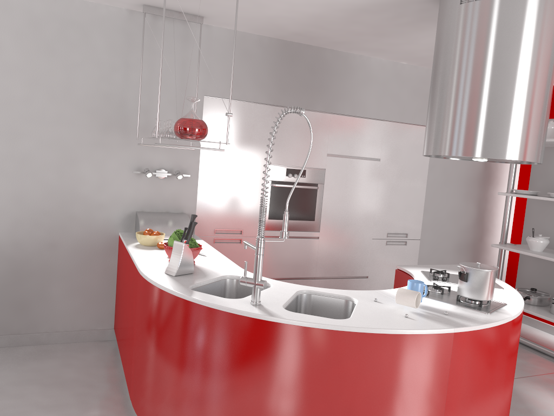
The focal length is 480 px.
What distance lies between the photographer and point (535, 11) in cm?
241

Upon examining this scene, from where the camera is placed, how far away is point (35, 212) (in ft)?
11.7

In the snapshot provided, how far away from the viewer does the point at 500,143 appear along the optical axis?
8.10 ft

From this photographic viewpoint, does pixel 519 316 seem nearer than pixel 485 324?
No

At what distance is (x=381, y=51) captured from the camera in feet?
14.1

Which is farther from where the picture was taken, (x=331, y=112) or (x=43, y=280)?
(x=331, y=112)

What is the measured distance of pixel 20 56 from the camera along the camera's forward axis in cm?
342

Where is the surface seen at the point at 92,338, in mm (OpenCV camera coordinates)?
(-1471, 1040, 3819)

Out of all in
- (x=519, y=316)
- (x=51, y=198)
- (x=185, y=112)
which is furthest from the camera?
(x=185, y=112)

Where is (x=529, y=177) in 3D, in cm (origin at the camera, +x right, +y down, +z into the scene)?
(281, -33, 533)

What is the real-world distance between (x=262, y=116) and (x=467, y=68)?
201cm

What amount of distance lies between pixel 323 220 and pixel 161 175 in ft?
5.14

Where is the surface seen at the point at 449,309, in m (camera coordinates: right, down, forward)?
(0.86, 0.51, 2.40)

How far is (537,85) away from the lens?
246 cm

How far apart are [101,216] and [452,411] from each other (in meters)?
2.82

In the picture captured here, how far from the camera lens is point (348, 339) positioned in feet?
6.61

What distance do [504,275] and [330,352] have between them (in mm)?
4293

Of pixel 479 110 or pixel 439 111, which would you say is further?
pixel 439 111

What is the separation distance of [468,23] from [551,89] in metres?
0.56

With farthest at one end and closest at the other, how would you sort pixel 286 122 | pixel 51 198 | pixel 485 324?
pixel 286 122
pixel 51 198
pixel 485 324

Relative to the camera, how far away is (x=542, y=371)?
4.00 metres

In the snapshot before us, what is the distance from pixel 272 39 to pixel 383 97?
4.09 ft

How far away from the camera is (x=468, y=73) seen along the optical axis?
251 centimetres
